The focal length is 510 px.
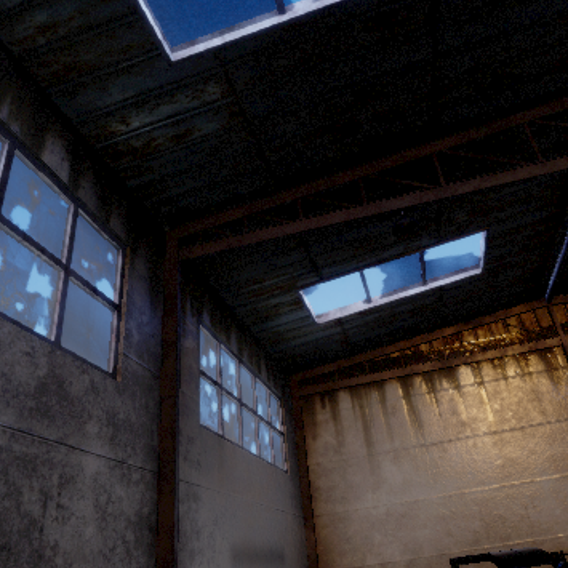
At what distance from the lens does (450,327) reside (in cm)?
1505

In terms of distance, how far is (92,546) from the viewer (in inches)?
214

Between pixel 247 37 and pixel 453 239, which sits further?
pixel 453 239

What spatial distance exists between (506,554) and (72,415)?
6.46 m

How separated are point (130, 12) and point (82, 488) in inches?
205

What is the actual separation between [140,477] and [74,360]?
182cm

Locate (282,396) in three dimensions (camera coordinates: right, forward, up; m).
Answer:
(0.02, 14.40, -3.17)

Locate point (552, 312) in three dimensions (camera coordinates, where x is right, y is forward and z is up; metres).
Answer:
(7.84, 14.26, -0.85)

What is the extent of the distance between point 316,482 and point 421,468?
296 centimetres

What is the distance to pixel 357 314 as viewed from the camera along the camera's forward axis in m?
13.2

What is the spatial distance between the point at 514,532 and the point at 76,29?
13.7m

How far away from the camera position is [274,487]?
11839 millimetres

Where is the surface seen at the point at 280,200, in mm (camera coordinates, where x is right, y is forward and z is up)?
(-14, 8712, 1396)

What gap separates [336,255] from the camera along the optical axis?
1072 centimetres

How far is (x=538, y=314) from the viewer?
1461 centimetres

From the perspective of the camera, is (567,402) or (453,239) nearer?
(453,239)

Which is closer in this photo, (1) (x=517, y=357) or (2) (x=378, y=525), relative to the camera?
(2) (x=378, y=525)

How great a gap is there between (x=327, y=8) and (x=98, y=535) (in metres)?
6.50

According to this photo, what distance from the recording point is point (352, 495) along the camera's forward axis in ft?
45.2

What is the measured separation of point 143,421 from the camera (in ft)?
22.9

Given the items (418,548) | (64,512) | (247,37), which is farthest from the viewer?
(418,548)

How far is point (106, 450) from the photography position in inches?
238

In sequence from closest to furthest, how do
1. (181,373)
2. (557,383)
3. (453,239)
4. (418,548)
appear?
(181,373) → (453,239) → (418,548) → (557,383)
